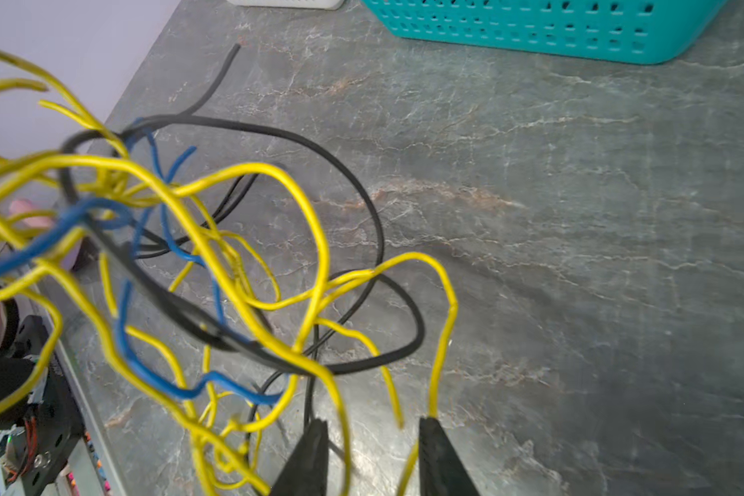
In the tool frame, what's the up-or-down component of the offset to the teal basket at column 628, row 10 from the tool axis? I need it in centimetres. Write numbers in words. Up: eleven centimetres
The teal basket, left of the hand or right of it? Right
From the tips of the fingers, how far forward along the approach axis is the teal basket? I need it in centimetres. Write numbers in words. Eleven centimetres
